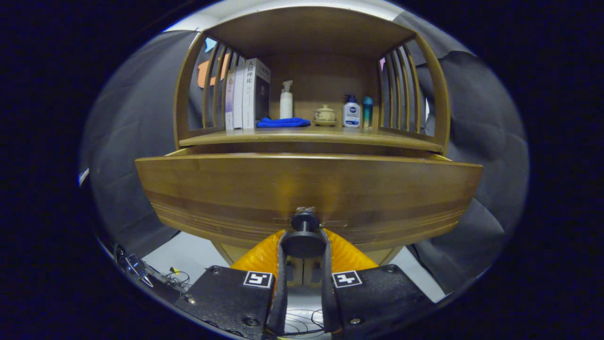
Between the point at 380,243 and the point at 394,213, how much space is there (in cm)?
5.5

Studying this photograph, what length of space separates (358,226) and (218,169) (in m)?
0.154

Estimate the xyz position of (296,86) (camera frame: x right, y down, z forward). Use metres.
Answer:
(-0.035, -0.356, 0.463)

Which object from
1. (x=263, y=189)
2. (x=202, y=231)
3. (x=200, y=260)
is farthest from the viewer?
(x=200, y=260)

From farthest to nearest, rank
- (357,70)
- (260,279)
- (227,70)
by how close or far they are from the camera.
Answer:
(357,70) → (227,70) → (260,279)

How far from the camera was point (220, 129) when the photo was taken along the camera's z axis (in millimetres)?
368

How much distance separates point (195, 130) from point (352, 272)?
382 millimetres

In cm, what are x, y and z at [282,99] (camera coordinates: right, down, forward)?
(-8.0, -28.3, 45.1)

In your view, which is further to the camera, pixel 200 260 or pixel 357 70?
pixel 200 260

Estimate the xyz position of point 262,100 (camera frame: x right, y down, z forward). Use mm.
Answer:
(-142, -268, 422)

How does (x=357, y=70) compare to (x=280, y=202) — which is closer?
(x=280, y=202)

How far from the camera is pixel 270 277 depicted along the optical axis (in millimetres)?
62

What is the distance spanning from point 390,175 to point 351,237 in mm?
87

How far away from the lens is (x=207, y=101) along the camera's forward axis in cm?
28.3

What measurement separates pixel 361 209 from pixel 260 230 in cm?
10.9

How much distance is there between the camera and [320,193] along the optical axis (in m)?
0.131

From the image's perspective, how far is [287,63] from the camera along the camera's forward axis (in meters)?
0.421

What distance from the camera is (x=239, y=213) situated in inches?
5.61

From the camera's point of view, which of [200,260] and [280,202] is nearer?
[280,202]

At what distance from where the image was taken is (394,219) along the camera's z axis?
0.141 metres

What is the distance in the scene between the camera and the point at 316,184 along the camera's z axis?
0.127m

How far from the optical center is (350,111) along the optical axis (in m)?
0.457

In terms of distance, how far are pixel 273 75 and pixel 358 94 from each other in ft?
1.066
